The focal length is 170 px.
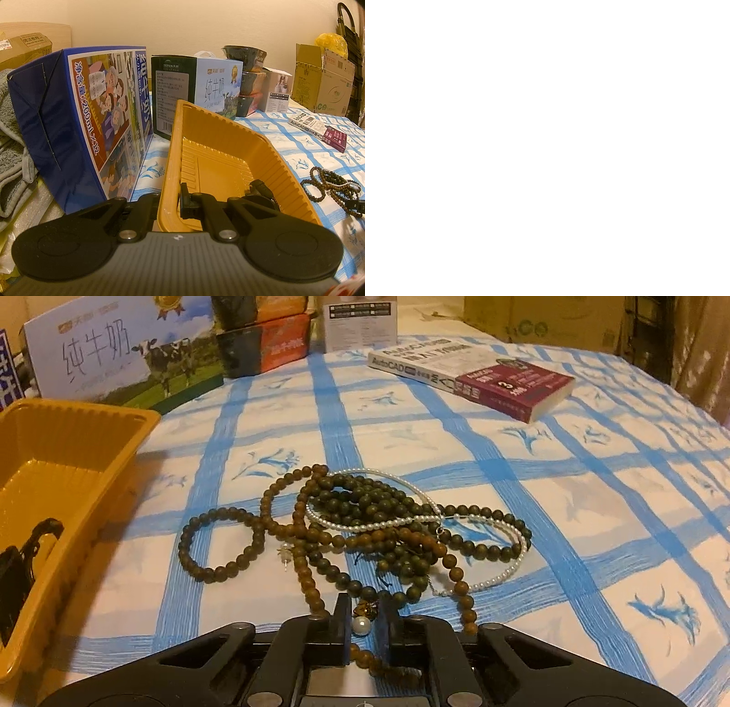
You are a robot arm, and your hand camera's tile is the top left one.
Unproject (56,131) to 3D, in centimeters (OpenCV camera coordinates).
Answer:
(-10.7, -1.1, 12.3)

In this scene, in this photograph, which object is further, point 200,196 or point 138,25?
point 138,25

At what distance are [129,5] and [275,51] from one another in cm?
114.7

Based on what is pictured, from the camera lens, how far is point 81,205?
17.5 cm

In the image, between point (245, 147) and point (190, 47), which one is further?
point (190, 47)

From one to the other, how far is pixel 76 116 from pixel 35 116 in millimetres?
52

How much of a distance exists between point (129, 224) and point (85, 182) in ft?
0.372

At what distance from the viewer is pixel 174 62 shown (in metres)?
0.315

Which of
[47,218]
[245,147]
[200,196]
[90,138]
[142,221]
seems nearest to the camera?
[142,221]

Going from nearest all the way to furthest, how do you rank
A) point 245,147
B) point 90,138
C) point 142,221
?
1. point 142,221
2. point 90,138
3. point 245,147

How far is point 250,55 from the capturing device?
1.523 ft

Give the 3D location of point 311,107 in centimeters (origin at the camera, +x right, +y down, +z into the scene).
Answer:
(78.9, -21.4, 75.3)

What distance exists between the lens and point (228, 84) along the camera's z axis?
0.425 metres

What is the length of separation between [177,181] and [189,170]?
0.120 metres

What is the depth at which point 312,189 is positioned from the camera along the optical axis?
256 mm

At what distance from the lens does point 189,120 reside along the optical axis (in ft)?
1.019

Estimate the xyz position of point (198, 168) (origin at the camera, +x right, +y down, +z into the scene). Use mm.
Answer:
(32, 38, 265)

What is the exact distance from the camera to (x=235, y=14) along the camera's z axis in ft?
2.951

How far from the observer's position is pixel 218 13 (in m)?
0.898

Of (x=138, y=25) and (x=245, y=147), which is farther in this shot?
(x=138, y=25)

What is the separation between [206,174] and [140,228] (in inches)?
8.12

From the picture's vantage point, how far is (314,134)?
0.460 m

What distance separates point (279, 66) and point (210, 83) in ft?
3.834
